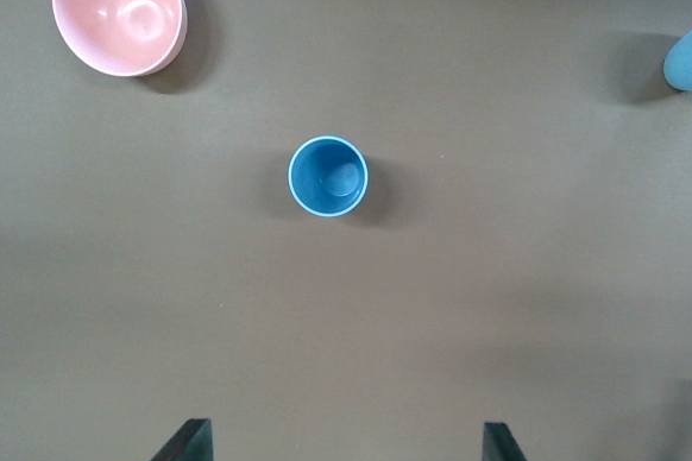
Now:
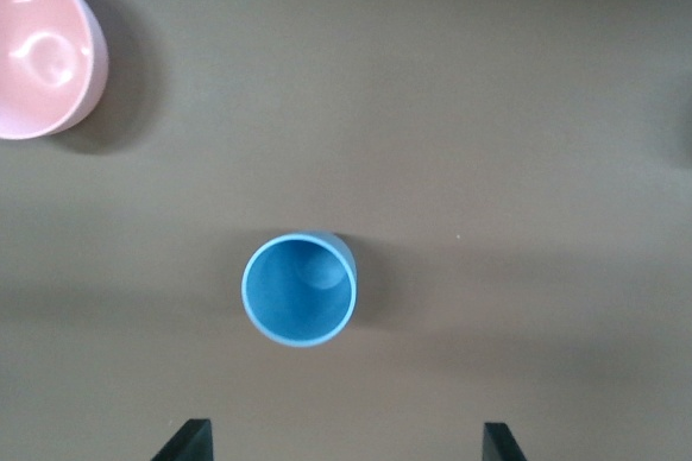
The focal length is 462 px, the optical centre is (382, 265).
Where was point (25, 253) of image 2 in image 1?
[116, 170]
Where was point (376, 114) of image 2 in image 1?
[380, 63]
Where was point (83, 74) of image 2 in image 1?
[170, 31]
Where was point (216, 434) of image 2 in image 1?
[256, 314]
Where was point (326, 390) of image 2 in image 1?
[341, 277]
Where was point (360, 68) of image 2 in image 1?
[369, 29]
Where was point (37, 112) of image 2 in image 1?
[134, 60]
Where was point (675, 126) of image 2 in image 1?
[601, 72]
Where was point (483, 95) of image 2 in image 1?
[459, 49]
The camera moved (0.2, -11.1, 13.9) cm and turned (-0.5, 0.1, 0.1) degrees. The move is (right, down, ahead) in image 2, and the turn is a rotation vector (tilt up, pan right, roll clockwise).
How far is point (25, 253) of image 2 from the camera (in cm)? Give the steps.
Same point in image 1: (116, 170)
Lens distortion: small
Corrected for the turn = (116, 170) rotated by (0.5, -0.1, -0.1) degrees = (114, 166)
Disparity in x = 114 - 25 = 89 px
Pixels from centre = 114 - 382 = -268 px
Depth = (focal length * move right - pixels from centre * move ahead) / disparity = (462 * 0.2 - (-268) * 13.9) / 89 = (92.4 - (-3725.2)) / 89 = 3817.6 / 89 = 42.9 cm
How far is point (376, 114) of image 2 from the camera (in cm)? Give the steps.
Same point in image 1: (380, 63)
Lens distortion: small
Corrected for the turn = (380, 63) rotated by (0.5, -0.1, -0.1) degrees = (379, 58)
Disparity in y = 58 - 114 = -56 px
Pixels from centre = 58 - 265 = -207 px
Depth = (focal length * move down - pixels from centre * move ahead) / disparity = (462 * (-11.1) - (-207) * 13.9) / (-56) = (-5128.2 - (-2877.3)) / (-56) = -2250.9 / (-56) = 40.2 cm
